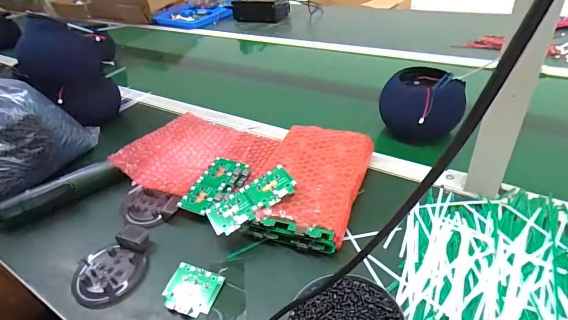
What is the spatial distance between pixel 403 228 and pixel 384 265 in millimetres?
67

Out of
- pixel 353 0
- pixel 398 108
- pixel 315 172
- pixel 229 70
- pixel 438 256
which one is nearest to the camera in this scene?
pixel 438 256

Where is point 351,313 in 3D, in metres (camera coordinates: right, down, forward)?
(0.067, 0.152, 0.350)

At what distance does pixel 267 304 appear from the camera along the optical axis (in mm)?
387

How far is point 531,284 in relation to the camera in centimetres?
36.1

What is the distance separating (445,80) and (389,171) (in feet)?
0.621

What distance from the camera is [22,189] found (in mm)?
557

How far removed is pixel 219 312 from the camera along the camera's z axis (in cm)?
38.4

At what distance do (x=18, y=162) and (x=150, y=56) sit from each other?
885 millimetres

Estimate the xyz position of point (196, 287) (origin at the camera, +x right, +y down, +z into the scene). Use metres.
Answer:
(-0.102, 0.147, 0.407)

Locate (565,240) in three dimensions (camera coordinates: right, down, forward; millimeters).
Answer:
(324, 92, 405)

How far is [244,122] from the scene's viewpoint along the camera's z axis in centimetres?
69.9

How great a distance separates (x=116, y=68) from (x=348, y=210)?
0.587 metres

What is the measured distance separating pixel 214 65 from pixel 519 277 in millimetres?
1307

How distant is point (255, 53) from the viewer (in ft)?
4.566

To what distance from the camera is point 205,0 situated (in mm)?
1429

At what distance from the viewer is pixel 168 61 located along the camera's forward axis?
1383mm

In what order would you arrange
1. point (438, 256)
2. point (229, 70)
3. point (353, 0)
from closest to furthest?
point (438, 256) < point (229, 70) < point (353, 0)

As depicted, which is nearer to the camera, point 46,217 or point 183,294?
point 183,294

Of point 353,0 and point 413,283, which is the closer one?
point 413,283

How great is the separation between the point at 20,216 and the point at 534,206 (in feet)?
2.289

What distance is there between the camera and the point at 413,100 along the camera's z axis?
612 mm

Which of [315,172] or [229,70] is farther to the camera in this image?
[229,70]
